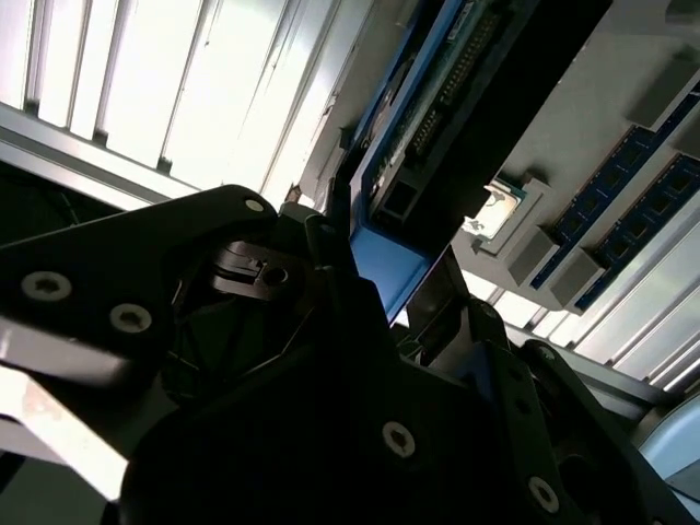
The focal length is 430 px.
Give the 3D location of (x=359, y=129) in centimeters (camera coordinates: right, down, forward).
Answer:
(0.6, -6.9, 22.7)

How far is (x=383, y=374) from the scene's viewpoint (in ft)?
0.247

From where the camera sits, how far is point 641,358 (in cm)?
33.8

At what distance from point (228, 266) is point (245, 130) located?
17.1 centimetres

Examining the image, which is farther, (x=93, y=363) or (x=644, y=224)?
(x=644, y=224)

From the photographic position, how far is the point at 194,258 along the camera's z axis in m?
0.089

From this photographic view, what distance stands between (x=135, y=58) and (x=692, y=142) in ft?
1.020

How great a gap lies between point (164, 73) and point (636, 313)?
14.00 inches

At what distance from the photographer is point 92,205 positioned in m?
1.166

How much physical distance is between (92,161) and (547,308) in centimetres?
31.9

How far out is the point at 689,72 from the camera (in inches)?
8.40

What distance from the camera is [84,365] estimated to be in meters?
0.061

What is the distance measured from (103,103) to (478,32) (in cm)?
23.2

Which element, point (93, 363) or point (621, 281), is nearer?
point (93, 363)

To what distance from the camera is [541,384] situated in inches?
4.36

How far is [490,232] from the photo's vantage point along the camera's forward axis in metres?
0.264

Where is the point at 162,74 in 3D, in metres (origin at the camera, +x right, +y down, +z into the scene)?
(-0.104, -0.104, 0.241)

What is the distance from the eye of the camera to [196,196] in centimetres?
10.1

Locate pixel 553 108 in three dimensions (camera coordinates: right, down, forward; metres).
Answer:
(0.114, -0.084, 0.238)

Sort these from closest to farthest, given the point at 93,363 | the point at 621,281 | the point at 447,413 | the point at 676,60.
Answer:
the point at 93,363 → the point at 447,413 → the point at 676,60 → the point at 621,281

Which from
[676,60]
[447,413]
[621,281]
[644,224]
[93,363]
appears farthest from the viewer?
[621,281]

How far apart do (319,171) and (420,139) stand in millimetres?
155

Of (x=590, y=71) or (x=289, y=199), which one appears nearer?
(x=590, y=71)
